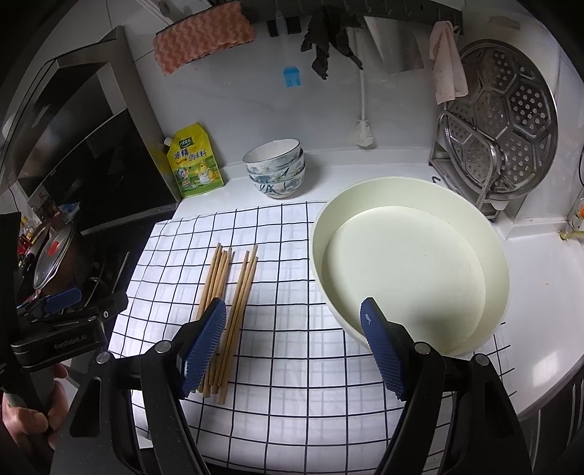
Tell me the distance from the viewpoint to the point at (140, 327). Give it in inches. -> Roughly 12.4 inches.
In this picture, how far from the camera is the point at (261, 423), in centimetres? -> Roughly 21.2 centimetres.
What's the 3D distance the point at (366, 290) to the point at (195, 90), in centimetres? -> Roughly 51.7 centimetres.
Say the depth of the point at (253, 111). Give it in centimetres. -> Roughly 42.1 centimetres.
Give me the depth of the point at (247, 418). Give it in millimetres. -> Roughly 217 millimetres.
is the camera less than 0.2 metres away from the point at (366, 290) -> Nope.
